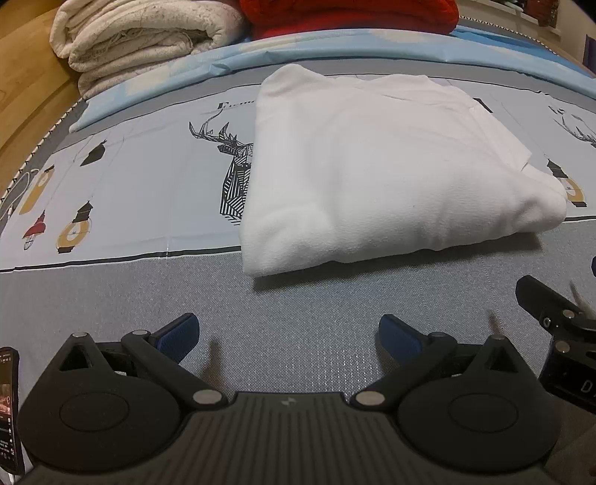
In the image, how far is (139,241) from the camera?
0.782 feet

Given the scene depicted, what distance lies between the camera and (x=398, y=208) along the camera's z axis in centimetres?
15.1

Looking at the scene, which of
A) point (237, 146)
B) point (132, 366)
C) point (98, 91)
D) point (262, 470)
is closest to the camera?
point (262, 470)

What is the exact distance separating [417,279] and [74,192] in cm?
45.2

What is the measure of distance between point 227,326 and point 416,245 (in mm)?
136

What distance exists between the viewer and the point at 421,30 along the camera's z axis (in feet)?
1.59

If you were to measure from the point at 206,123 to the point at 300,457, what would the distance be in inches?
15.05

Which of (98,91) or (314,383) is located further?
(98,91)

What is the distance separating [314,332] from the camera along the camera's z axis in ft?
0.56

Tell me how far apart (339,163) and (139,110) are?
1.540ft

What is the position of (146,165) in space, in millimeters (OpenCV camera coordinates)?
(-185, -108, 310)

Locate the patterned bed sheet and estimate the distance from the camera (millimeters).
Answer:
[130, 168], 314 millimeters

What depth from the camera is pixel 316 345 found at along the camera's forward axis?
166 millimetres

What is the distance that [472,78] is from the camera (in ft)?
1.16

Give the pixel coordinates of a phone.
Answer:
[9,407]

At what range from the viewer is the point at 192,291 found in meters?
0.20

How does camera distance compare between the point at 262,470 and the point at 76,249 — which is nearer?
the point at 262,470

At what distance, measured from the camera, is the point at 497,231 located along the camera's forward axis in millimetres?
152

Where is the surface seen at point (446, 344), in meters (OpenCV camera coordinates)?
(0.056, 0.034, 0.083)

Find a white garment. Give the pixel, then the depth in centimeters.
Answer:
(376, 168), 16.3 centimeters
